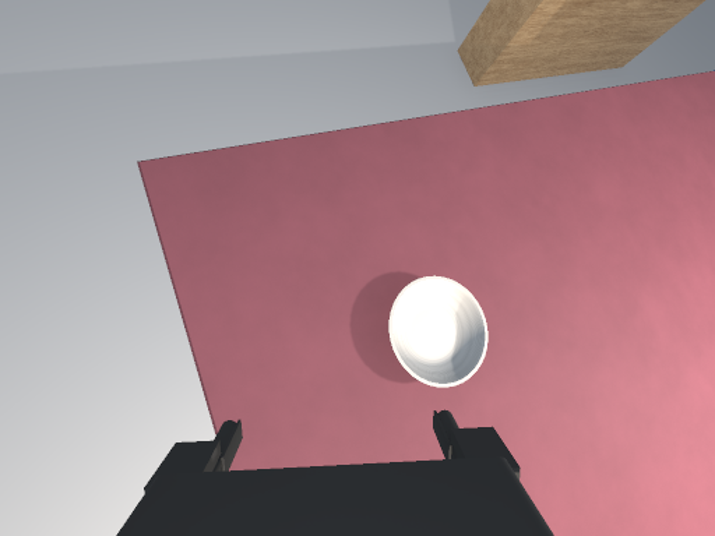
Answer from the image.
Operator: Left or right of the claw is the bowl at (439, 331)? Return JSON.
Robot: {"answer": "right"}
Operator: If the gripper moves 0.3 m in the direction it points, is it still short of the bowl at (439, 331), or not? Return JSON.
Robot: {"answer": false}
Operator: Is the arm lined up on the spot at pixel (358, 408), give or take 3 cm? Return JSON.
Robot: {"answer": false}
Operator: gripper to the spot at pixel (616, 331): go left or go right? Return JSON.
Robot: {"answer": "right"}
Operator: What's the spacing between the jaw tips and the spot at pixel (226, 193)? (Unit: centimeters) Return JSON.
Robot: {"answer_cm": 22.1}
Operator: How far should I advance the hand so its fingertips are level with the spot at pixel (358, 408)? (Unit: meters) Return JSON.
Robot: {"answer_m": 0.106}
